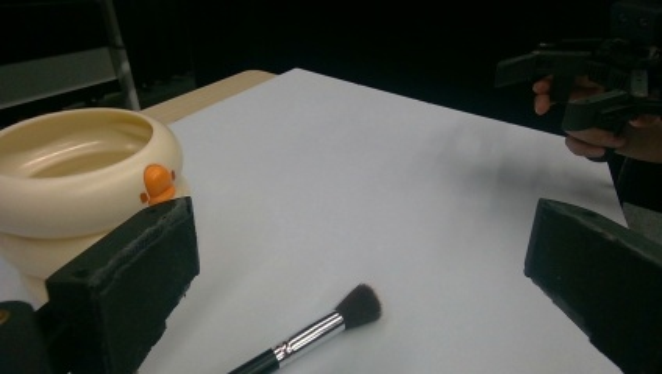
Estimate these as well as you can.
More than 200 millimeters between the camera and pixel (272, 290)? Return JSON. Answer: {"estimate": true}
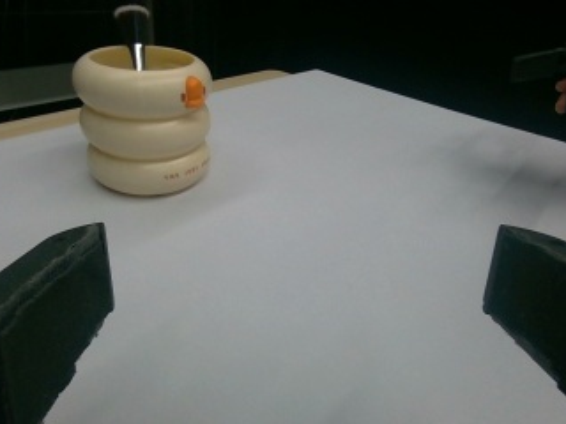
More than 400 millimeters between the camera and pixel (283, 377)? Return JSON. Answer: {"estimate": false}
